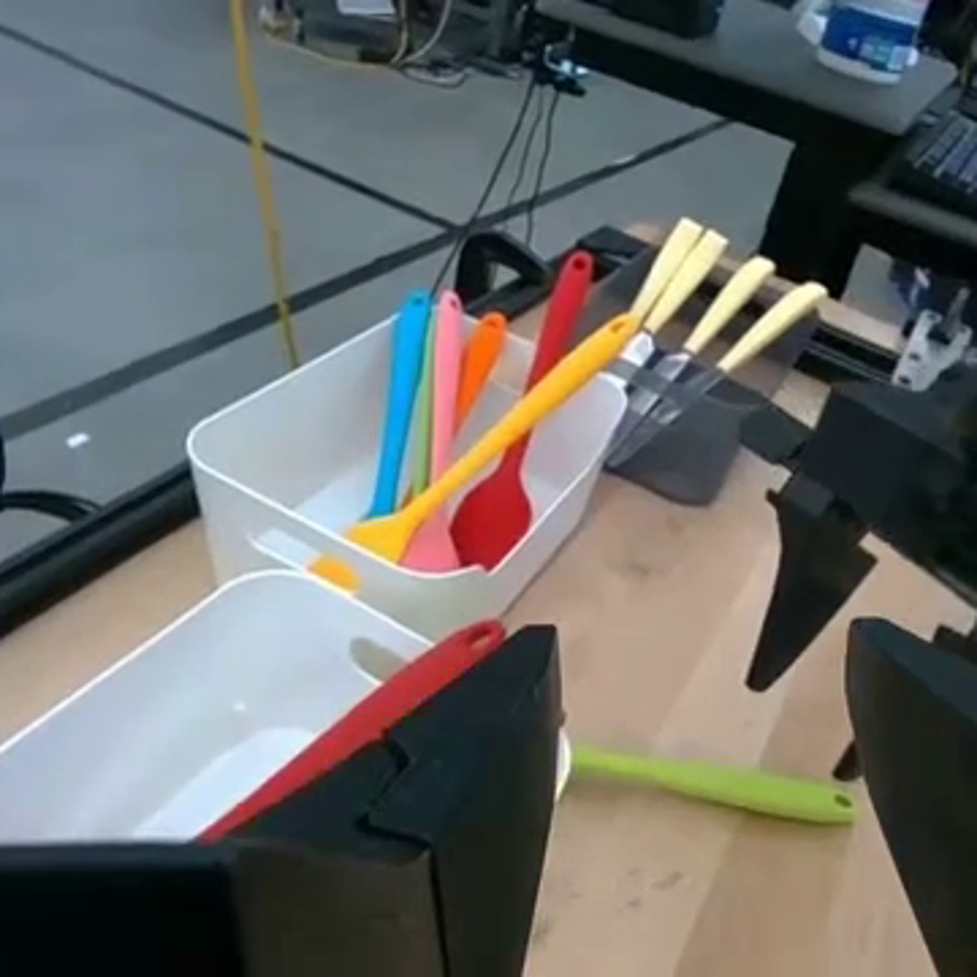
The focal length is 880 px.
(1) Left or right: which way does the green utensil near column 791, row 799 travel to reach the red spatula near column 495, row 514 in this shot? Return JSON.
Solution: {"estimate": "left"}
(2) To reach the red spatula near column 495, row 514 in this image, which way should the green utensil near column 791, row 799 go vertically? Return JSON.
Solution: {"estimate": "up"}
